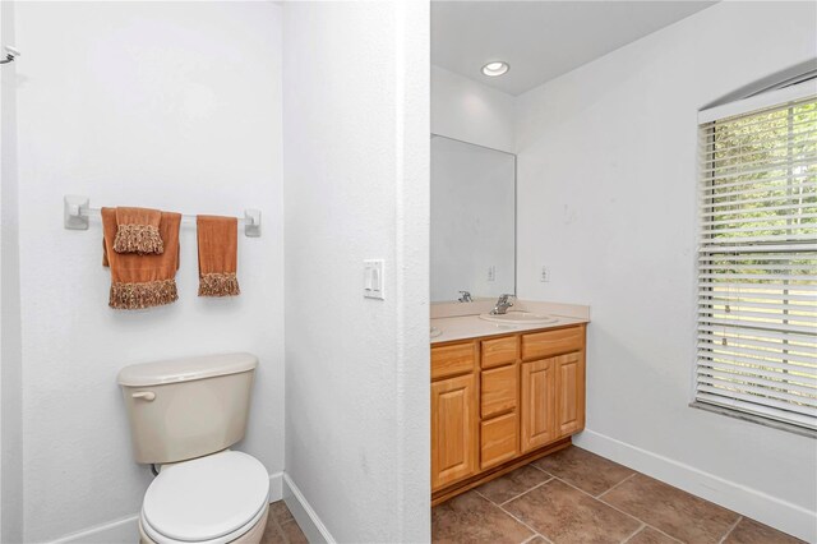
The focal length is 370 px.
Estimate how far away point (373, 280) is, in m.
1.10
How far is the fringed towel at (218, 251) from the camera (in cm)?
160.0
